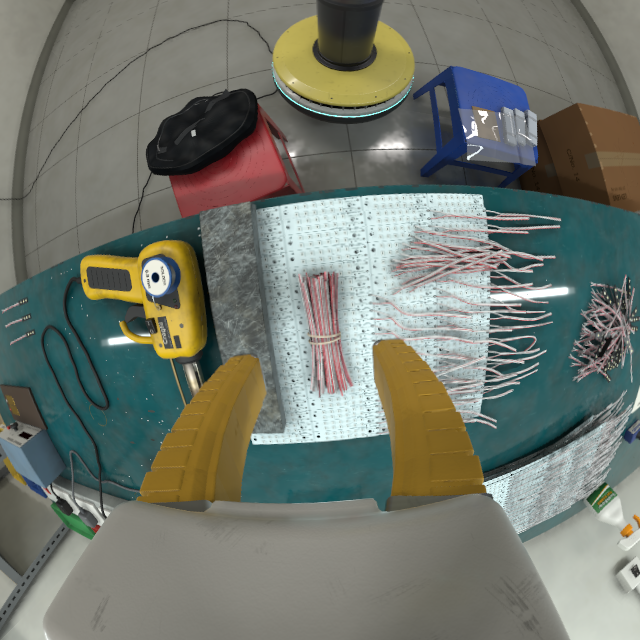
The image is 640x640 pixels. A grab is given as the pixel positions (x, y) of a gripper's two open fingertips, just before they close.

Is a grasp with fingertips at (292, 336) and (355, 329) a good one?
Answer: Yes

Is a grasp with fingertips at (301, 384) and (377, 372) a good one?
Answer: No

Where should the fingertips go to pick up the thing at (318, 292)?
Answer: [[296, 336], [351, 330]]

